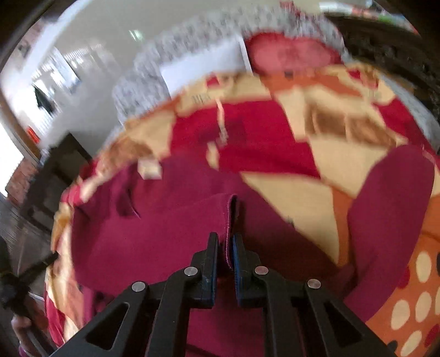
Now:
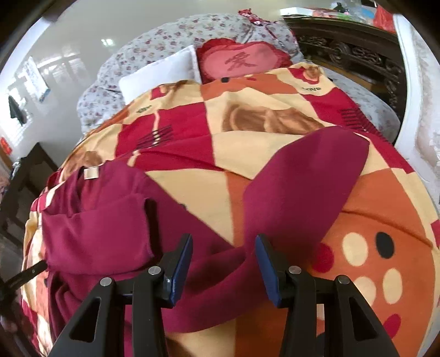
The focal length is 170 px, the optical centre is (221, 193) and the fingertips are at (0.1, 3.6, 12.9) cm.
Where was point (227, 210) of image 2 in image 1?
[333, 227]
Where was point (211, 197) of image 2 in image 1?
[318, 212]
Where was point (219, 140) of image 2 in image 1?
[316, 147]
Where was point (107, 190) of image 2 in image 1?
[179, 194]
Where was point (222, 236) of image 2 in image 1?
[329, 255]
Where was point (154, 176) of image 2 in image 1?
[250, 182]
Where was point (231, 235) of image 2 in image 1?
[337, 255]
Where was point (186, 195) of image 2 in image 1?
[292, 210]
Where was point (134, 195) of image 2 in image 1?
[222, 200]
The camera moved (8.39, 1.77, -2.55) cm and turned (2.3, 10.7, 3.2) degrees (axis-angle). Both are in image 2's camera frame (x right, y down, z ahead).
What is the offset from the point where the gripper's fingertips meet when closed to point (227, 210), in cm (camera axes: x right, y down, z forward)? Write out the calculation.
In image 1: (333, 227)
Lens distortion: too large to triangulate
Depth by eye ≈ 18.8 cm
Right of the camera = (x - centre x) * depth / focal length = (227 - 221) * 18.8 / 170 = 0.7 cm
Down from the camera = (y - centre y) * depth / focal length = (210 - 193) * 18.8 / 170 = 1.9 cm
From the fingertips = (right, down, depth) - fingertips = (0.7, 1.9, 18.8) - (0.1, 3.6, 12.9) = (0.6, -1.7, 5.9) cm
Between the fingers? no
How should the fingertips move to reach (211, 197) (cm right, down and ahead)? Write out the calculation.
In image 1: (318, 212)
Lens distortion: too large to triangulate
Depth by eye ≈ 19.6 cm
Right of the camera = (x - centre x) * depth / focal length = (211 - 221) * 19.6 / 170 = -1.2 cm
Down from the camera = (y - centre y) * depth / focal length = (197 - 193) * 19.6 / 170 = 0.5 cm
From the fingertips = (right, down, depth) - fingertips = (-1.2, 0.5, 19.6) - (0.1, 3.6, 12.9) = (-1.3, -3.1, 6.7) cm
Between the fingers? no
